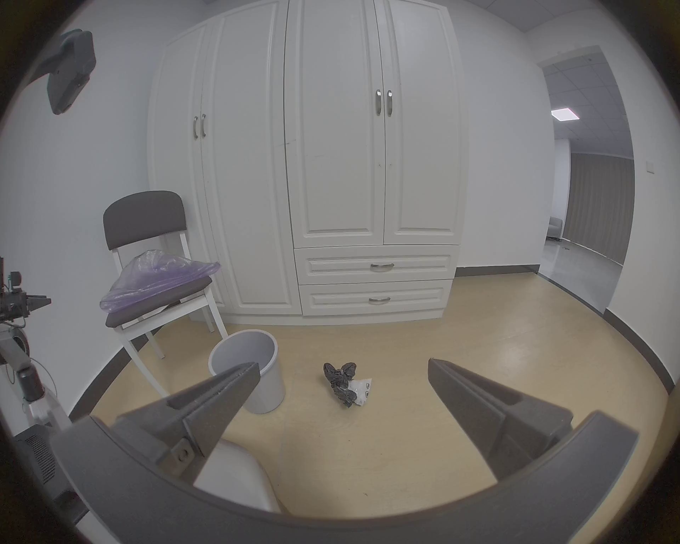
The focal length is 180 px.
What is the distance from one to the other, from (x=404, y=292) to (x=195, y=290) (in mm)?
894

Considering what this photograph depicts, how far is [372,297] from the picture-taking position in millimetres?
910

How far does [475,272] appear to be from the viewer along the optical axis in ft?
4.84

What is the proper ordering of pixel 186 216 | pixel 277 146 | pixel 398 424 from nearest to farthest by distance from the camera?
pixel 398 424, pixel 277 146, pixel 186 216

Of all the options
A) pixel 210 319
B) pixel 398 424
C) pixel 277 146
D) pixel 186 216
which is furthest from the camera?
pixel 210 319

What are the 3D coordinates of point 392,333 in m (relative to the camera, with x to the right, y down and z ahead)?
(0.272, 0.315, 0.913)

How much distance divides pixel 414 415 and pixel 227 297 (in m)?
1.02

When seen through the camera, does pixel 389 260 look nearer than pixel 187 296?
No

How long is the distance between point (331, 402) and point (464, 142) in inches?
47.00

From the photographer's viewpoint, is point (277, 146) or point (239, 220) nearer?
point (277, 146)

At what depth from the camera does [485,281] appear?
1.37m

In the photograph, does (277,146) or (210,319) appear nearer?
(277,146)

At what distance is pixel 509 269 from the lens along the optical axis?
146.9cm

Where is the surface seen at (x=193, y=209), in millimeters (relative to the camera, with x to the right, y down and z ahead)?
(-701, -302, 705)

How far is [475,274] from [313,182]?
1.63 metres

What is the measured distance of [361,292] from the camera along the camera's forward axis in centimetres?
89.7

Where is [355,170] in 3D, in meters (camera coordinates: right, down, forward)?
(0.061, -0.404, 0.676)

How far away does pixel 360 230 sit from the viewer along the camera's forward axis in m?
0.78

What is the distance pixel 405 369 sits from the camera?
696mm

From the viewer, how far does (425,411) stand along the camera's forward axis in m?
0.52

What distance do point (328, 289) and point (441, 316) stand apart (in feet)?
2.26

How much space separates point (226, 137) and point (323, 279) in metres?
0.77

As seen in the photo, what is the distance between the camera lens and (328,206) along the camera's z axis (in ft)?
2.40
